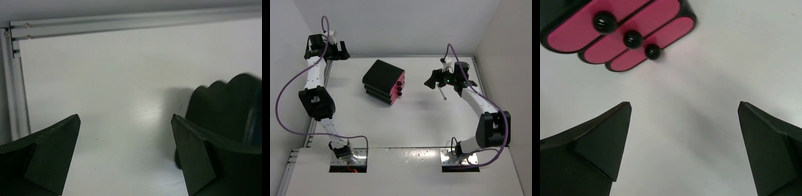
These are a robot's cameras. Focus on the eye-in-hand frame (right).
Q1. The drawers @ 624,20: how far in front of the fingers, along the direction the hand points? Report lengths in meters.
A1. approx. 0.160 m

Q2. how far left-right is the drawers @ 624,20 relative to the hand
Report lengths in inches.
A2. left 3.3 in

